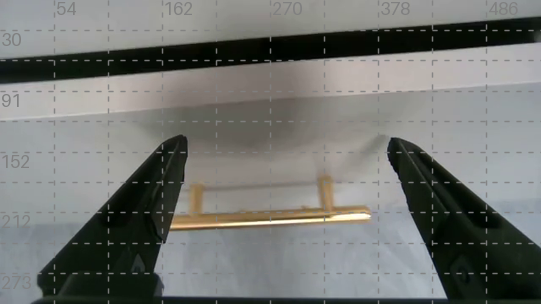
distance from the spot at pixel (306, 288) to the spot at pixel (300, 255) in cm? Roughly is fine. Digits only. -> 7
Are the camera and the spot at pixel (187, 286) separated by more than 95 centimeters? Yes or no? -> no
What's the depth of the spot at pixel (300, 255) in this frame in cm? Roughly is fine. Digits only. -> 58
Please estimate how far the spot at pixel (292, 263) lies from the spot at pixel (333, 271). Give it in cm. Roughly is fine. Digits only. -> 9
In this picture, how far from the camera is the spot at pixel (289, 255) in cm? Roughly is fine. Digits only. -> 57
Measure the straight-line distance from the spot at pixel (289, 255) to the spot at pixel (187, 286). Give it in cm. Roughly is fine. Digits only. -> 23
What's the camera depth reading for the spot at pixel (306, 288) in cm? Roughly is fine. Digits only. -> 58
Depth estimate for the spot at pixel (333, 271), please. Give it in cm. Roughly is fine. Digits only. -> 57
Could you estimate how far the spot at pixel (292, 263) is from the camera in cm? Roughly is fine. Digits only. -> 57
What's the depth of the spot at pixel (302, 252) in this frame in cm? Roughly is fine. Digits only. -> 58
